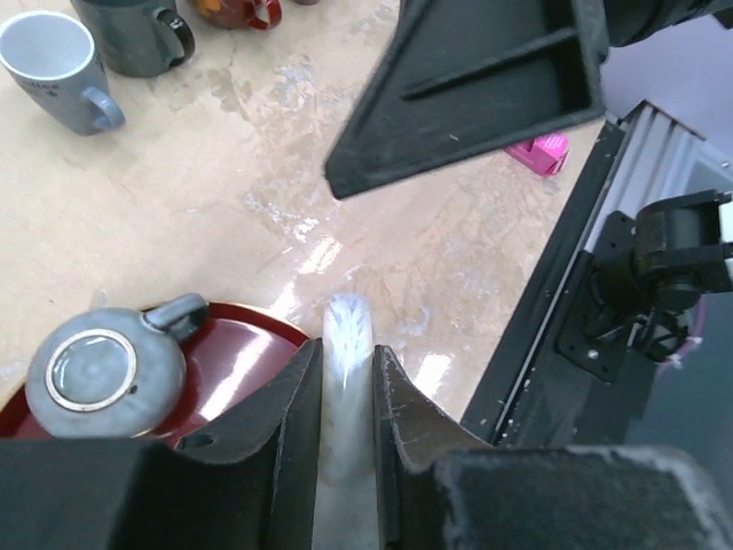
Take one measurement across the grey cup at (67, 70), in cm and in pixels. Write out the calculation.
Physical size ≈ 6.3 cm
Edge pixels: (22, 89), (99, 58)
Size in the image = √((99 - 22)² + (89 - 58)²) = 83 px
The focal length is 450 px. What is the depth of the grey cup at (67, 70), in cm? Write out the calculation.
Distance from the camera = focal length × physical size / size in the image = 450 × 6.3 / 83 = 34.2 cm
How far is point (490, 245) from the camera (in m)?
0.487
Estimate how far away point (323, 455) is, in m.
0.127
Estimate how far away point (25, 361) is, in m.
0.358
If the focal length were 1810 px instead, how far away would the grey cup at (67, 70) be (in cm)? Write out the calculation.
Distance from the camera = focal length × physical size / size in the image = 1810 × 6.3 / 83 = 137.4 cm
